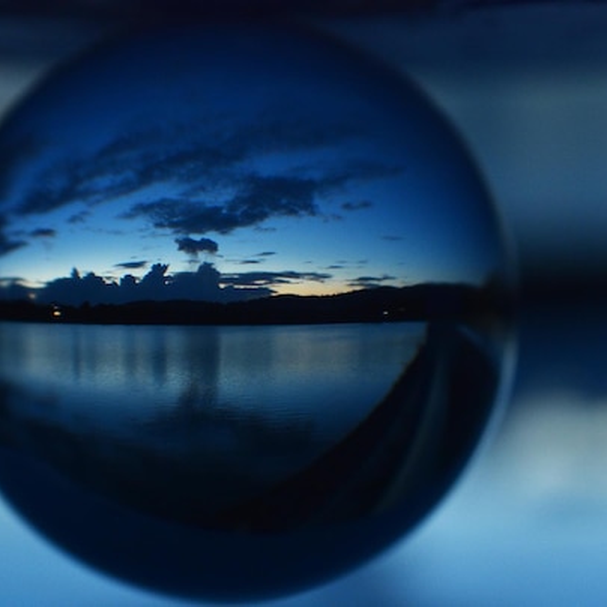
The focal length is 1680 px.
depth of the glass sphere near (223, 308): 22.5 centimetres
